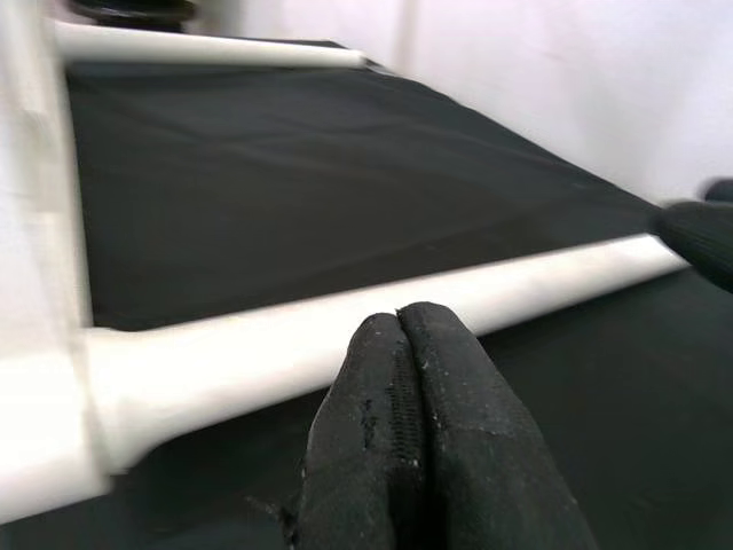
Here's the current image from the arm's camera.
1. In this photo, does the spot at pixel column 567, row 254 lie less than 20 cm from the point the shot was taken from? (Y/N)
N
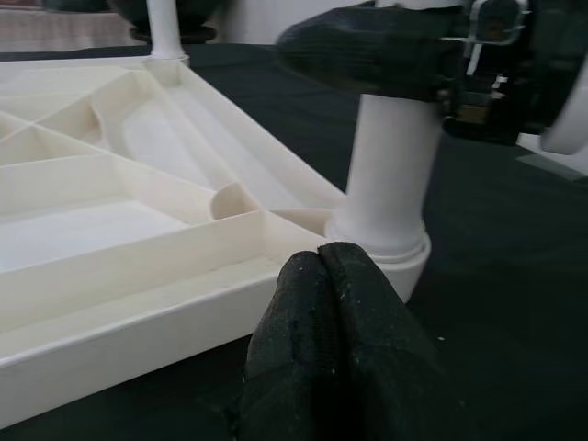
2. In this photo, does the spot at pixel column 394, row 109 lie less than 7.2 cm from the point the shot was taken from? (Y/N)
N
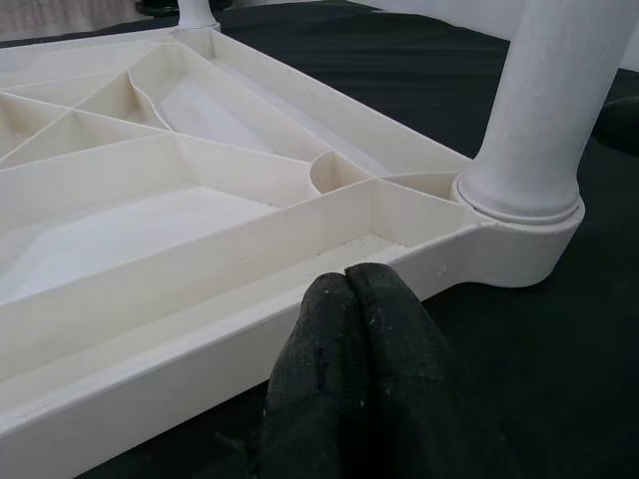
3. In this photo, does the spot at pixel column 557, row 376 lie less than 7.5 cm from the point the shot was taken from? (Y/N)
N
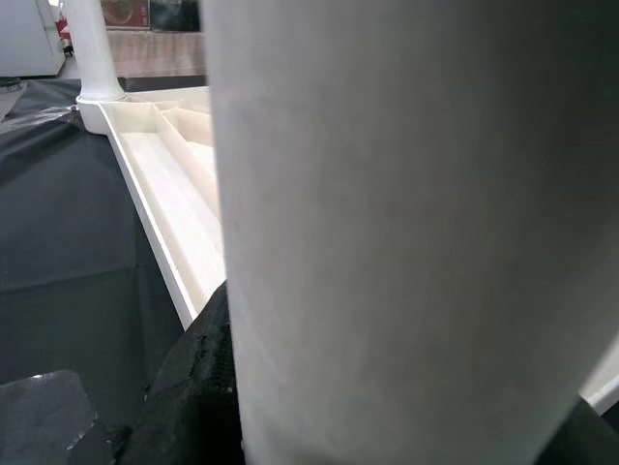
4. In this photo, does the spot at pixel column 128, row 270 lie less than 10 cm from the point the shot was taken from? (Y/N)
N
